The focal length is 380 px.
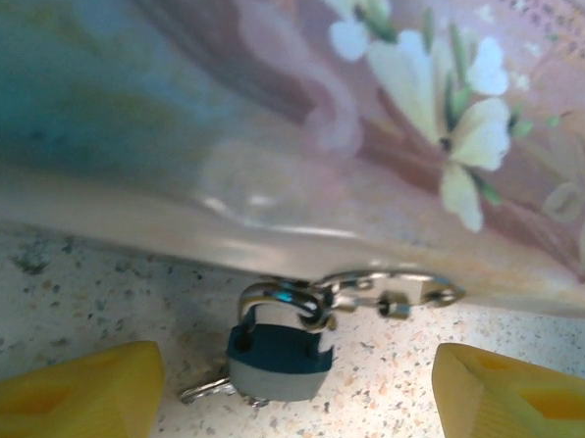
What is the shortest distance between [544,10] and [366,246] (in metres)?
0.060

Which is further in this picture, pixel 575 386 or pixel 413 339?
pixel 413 339

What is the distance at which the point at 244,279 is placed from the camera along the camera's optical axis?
12.3 centimetres

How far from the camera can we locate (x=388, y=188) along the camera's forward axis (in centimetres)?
4.4

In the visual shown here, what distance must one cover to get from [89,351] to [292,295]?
6.1cm

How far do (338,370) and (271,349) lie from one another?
57mm

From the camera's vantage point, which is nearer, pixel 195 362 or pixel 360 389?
pixel 195 362

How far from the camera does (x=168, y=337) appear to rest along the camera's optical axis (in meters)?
0.109

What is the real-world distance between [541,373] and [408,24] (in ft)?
0.223

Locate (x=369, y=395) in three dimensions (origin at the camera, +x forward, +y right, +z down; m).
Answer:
(0.139, 0.028, 0.065)

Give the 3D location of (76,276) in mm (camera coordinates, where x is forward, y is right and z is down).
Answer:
(100, -57, 15)

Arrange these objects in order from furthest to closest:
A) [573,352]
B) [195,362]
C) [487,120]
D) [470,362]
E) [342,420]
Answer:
1. [573,352]
2. [342,420]
3. [195,362]
4. [470,362]
5. [487,120]

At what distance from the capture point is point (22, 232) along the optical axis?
96 mm

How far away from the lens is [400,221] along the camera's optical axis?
0.044 metres

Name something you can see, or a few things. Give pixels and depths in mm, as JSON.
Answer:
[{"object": "small blue-teal padlock", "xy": [277, 356], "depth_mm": 86}, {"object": "pink tin", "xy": [390, 135], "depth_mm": 45}, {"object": "thin key", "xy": [208, 388], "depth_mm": 112}]

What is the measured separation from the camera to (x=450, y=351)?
0.084 m

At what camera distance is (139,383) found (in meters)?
0.082

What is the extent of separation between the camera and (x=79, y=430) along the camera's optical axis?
0.060m
